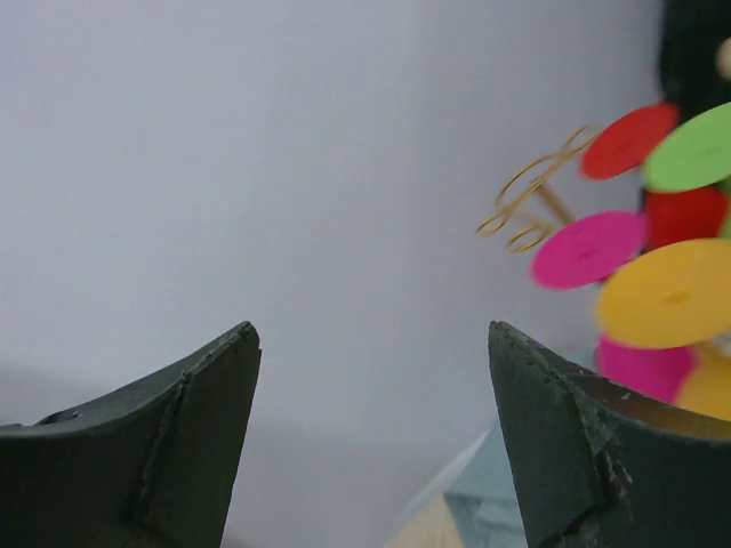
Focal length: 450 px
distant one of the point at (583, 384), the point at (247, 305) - The point at (247, 305)
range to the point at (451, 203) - 0.623 m
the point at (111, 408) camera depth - 0.079 m
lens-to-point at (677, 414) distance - 0.074 m
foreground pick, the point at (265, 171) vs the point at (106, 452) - The point at (106, 452)
